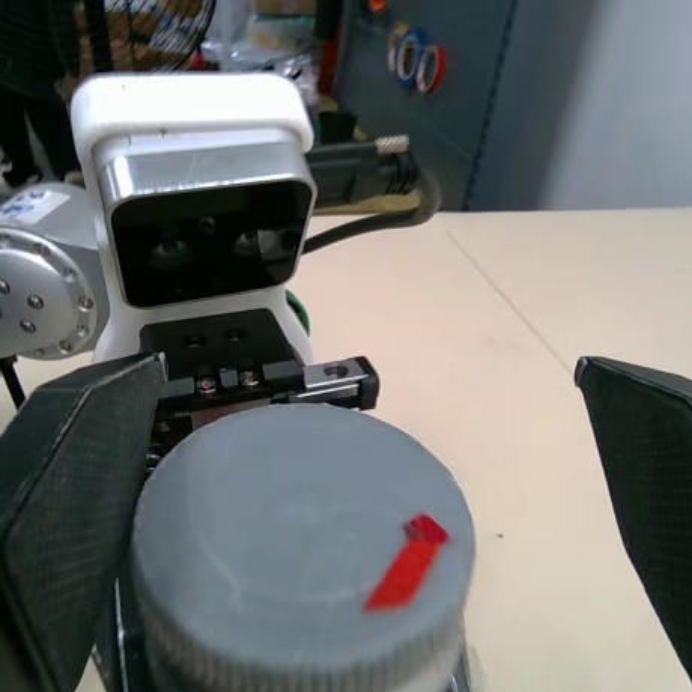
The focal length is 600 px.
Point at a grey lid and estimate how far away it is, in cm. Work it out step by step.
Pixel: (306, 561)
Endpoints: (133, 563), (474, 563)
Size in the image = 474 - 133 = 341 px
Actual size ~ 4.4 cm
Distance = focal length * actual size / size in the image = 600 * 4.4 / 341 = 7.7 cm
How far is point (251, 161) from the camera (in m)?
0.123
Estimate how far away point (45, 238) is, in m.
0.207
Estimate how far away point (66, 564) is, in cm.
6.3
